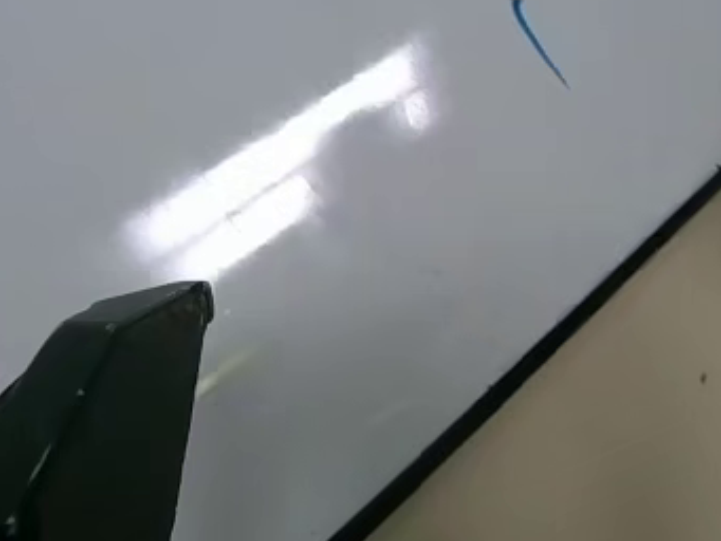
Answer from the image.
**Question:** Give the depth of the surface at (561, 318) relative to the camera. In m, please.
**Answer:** 0.198

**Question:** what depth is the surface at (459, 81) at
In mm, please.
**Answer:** 201

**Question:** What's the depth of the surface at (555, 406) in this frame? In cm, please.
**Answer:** 19.0

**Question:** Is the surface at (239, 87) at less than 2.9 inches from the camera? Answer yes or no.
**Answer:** no

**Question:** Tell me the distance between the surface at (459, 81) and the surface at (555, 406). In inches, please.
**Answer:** 3.2

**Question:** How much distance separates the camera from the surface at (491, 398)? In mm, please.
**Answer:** 186

